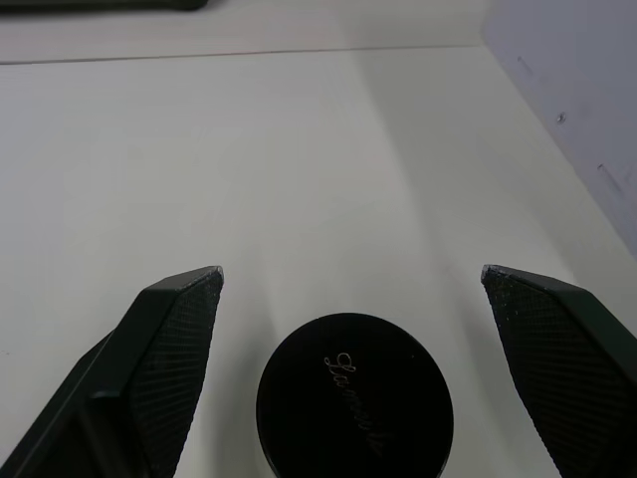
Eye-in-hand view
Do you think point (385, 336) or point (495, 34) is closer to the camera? Point (385, 336).
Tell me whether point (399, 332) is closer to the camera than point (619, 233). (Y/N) Y.
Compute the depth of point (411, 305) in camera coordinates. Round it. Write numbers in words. Fifteen centimetres.
